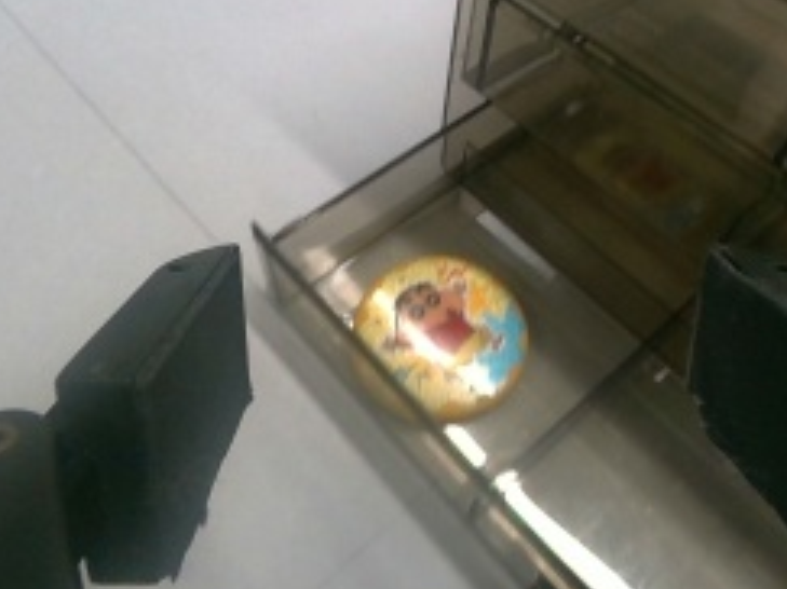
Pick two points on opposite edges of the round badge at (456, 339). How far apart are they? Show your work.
True size ≈ 4.2 cm
Edge pixels: (388, 271), (507, 390)
Size in the image = √((507 − 388)² + (390 − 271)²) = 168 px
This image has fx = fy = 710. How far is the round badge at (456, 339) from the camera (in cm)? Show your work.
Distance = focal length × true size / size in the image = 710 × 4.2 / 168 = 17.8 cm
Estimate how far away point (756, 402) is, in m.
0.08
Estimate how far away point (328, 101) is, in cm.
23.5
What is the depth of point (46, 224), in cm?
20.0
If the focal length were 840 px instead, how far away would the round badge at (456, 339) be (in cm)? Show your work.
Distance = focal length × true size / size in the image = 840 × 4.2 / 168 = 21.0 cm
